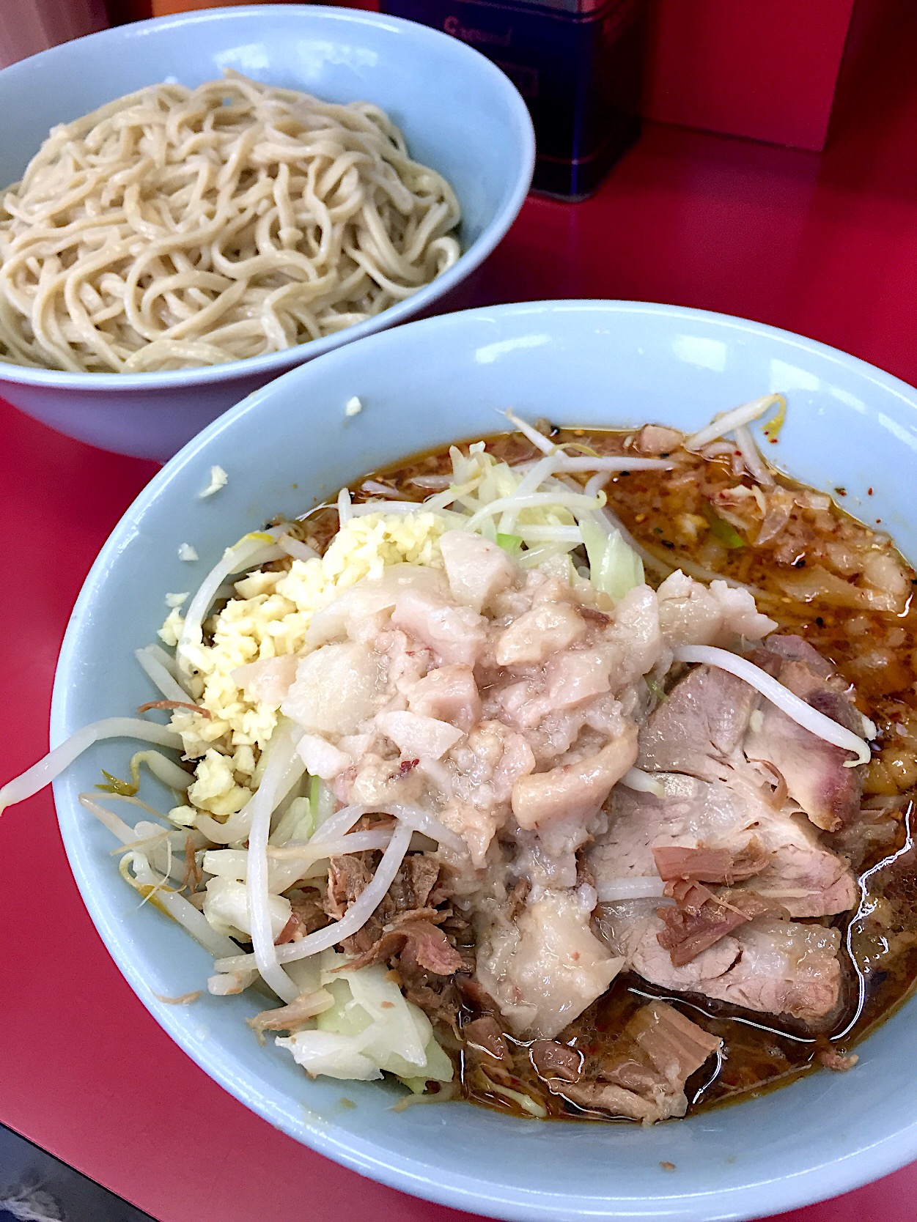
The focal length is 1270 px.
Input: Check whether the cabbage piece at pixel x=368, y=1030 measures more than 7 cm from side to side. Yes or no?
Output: no
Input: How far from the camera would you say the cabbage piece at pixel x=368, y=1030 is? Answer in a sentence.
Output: The camera sees the cabbage piece at pixel x=368, y=1030 at a depth of 27.2 cm.
